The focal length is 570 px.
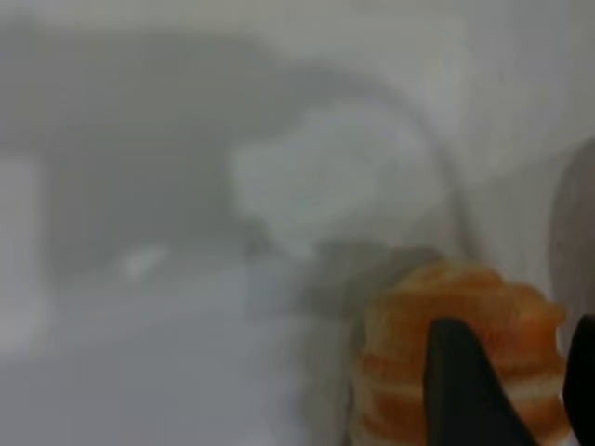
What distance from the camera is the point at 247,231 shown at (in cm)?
16.2

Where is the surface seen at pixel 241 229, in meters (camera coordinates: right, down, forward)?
(-0.018, 0.000, 0.162)

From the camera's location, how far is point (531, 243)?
19.6cm

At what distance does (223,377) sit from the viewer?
16.4cm

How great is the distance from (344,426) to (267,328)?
1.71 inches

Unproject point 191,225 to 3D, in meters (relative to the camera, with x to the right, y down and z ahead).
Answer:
(-0.031, -0.001, 0.157)

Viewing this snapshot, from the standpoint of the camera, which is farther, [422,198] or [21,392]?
[422,198]

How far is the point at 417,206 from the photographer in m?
0.18

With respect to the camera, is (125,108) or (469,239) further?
(469,239)

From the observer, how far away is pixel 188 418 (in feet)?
0.53

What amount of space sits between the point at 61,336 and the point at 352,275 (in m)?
0.08

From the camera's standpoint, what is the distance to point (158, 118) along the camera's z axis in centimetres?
15.2

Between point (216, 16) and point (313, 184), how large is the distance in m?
0.05

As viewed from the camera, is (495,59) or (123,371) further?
(495,59)

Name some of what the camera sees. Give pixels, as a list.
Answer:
- bread (409,327)

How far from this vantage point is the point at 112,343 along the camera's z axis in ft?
0.50

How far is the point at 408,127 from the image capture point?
0.580 ft

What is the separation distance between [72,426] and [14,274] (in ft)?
0.14
